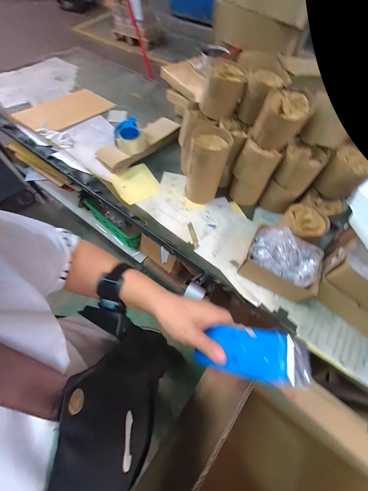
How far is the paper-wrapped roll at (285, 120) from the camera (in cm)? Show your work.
Opposite edges: (295, 90), (266, 150)
True size ≈ 19.1 cm
Size in the image = √((295 - 266)² + (150 - 90)²) = 67 px
Focal length ≈ 190 px
Depth = focal length · true size / size in the image = 190 · 19.1 / 67 = 54.2 cm
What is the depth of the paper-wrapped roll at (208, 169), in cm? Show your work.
Opposite edges: (216, 127), (191, 202)
True size ≈ 26.9 cm
Size in the image = √((216 - 191)² + (202 - 127)²) = 79 px
Depth = focal length · true size / size in the image = 190 · 26.9 / 79 = 64.7 cm
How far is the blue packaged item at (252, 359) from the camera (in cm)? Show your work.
Opposite edges: (194, 351), (311, 381)
True size ≈ 16.9 cm
Size in the image = √((311 - 194)² + (381 - 351)²) = 121 px
Depth = focal length · true size / size in the image = 190 · 16.9 / 121 = 26.5 cm
